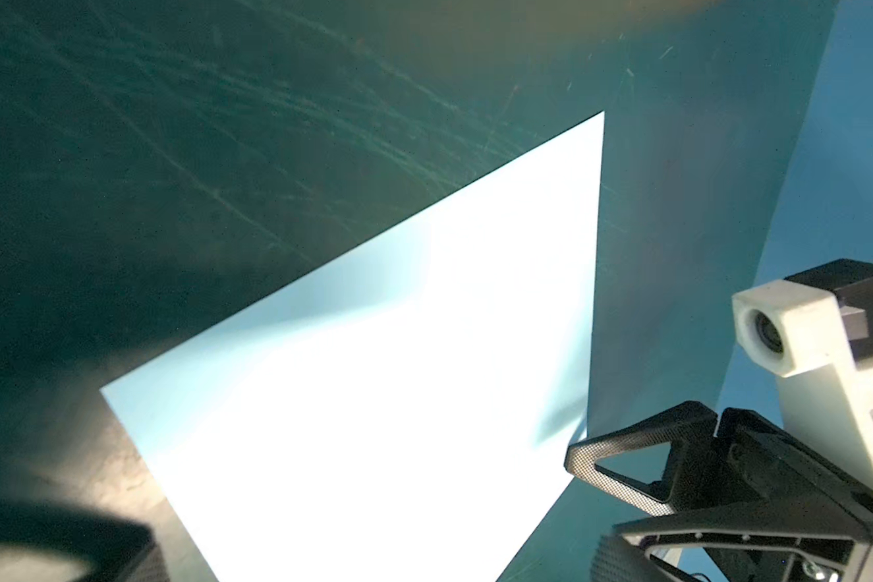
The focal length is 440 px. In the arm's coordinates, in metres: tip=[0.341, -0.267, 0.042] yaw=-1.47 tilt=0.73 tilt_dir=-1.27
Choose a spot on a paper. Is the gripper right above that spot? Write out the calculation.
Paper: pixel (351, 433)
Going straight down, the gripper lands at: (304, 453)
Gap right in the picture ≈ 0.015 m
Gap up in the picture ≈ -0.002 m
Picture right, in the arm's axes = (cos(yaw), sin(yaw)) = (cos(-1.47), sin(-1.47)) = (0.101, -0.995)
Picture up, in the arm's axes = (-sin(yaw), cos(yaw)) = (0.995, 0.101)
Move = gap right * picture right + gap up * picture up = 0.015 * (0.101, -0.995) + (-0.002) * (0.995, 0.101) = (0.000, -0.015) m
New position = tip + move = (0.341, -0.267) + (0.000, -0.015) = (0.341, -0.282) m
Length of the move = sqrt(0.000^2 + (-0.015)^2) = 0.015 m
Lined up (within 0.02 m)? 0.015 < 0.02, so yes
